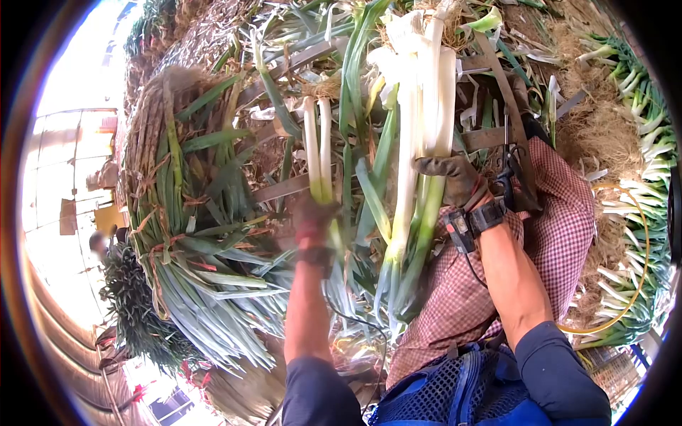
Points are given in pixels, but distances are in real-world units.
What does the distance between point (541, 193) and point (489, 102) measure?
0.409 metres

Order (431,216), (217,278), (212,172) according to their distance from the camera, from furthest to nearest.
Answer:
(212,172) > (217,278) > (431,216)

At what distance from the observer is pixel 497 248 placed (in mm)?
265

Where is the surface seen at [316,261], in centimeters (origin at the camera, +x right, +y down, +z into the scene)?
(-6.9, 7.9, 37.3)

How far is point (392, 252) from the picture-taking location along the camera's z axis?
387 mm

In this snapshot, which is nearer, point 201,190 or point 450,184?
point 450,184

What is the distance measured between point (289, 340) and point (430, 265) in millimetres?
361

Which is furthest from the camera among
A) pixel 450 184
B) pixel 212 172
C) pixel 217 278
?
pixel 212 172

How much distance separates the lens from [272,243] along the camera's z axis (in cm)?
60.4

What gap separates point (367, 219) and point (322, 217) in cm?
11.7

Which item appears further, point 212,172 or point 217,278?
point 212,172

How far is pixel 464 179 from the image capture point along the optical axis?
281 millimetres

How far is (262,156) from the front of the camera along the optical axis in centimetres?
88.6

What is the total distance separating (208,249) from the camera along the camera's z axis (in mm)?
408

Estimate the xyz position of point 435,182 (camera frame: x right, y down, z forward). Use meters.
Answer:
(0.125, -0.053, 0.322)

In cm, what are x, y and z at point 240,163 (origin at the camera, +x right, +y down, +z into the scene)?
(-31.0, -14.2, 51.5)

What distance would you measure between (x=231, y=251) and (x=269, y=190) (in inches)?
8.37

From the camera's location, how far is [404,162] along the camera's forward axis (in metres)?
0.298

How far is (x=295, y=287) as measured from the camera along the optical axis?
357mm

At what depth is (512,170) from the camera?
34.8 cm

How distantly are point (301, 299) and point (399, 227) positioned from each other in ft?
0.666

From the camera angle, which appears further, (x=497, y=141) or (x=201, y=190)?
(x=201, y=190)

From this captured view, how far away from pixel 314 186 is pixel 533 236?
505 mm
